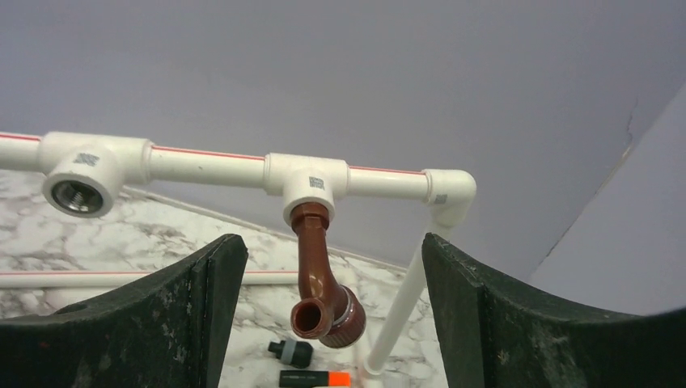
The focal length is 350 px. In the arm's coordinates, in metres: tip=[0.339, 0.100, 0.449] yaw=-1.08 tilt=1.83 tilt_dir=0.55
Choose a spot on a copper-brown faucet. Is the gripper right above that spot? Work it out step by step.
Copper-brown faucet: pixel (327, 315)
Going straight down, the gripper lands at: (311, 323)
Error right in the image ≈ 0.008 m
Error up in the image ≈ 0.002 m
Image right, in the arm's axes = (cos(yaw), sin(yaw)) = (cos(-1.08), sin(-1.08)) = (0.471, -0.882)
Image up, in the arm's axes = (-sin(yaw), cos(yaw)) = (0.882, 0.471)
Move = error right × image right + error up × image up = 0.008 × (0.471, -0.882) + 0.002 × (0.882, 0.471) = (0.006, -0.006) m
New position = tip + move = (0.339, 0.100) + (0.006, -0.006) = (0.345, 0.094) m
Distance to move = √(0.006² + (-0.006)²) = 0.008 m
Lined up (within 0.02 m)? 0.008 < 0.02, so yes
